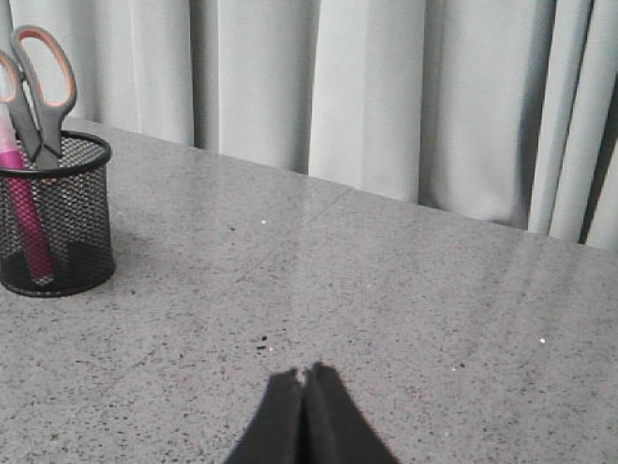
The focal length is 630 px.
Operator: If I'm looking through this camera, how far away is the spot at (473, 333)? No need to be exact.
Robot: Around 46 cm.
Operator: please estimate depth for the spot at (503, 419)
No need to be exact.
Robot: Close to 38 cm.
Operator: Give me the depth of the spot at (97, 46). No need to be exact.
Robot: About 81 cm.
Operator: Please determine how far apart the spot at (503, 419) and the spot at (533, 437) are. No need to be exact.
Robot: About 2 cm apart.
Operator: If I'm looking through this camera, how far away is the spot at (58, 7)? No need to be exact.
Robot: Maybe 77 cm.
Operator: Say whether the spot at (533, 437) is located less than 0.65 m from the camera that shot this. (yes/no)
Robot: yes
